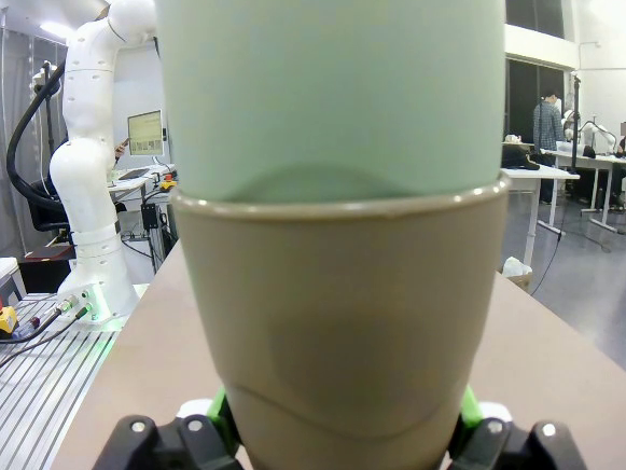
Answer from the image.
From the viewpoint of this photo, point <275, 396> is 72 mm away.
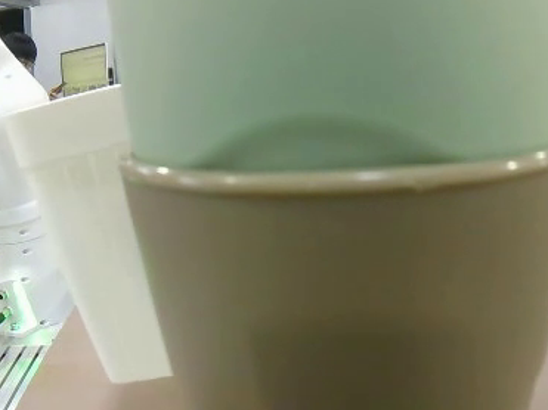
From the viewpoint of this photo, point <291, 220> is 60 mm away.
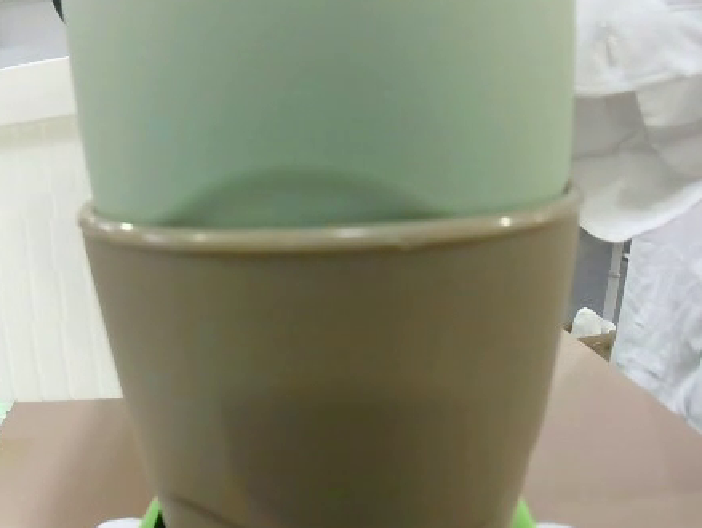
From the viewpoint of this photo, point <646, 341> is 662 mm away.
